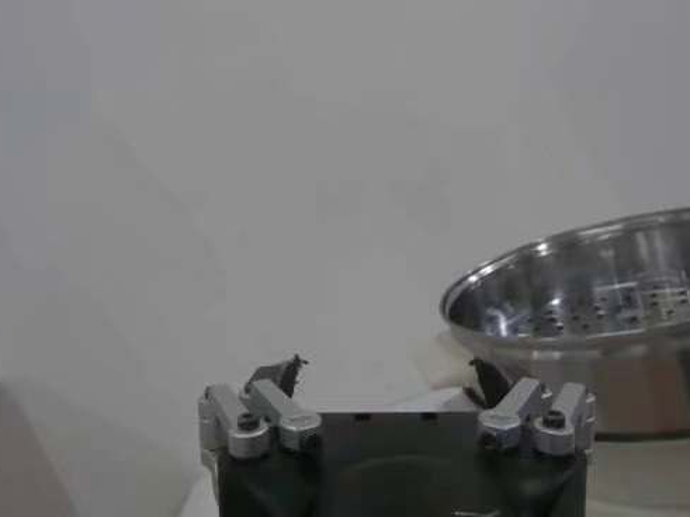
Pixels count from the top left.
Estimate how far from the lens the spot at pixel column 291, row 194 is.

I'd estimate 67.4cm.

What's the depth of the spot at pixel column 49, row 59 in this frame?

The spot at pixel column 49, row 59 sits about 62.0cm away.

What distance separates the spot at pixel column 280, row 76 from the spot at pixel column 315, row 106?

They're about 6.2cm apart.

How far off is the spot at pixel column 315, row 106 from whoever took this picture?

65.5cm, roughly.

